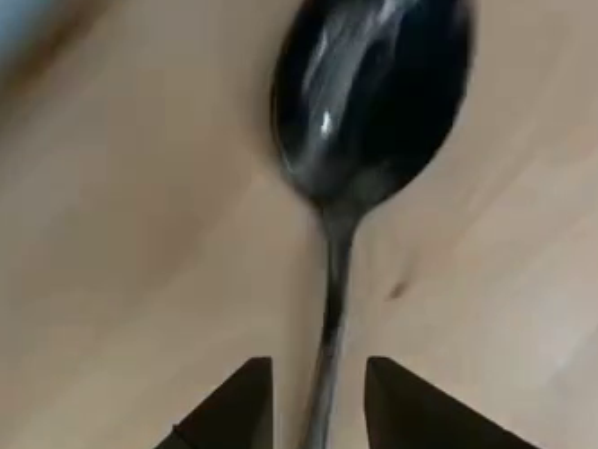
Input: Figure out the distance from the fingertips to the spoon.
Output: Close to 57mm.
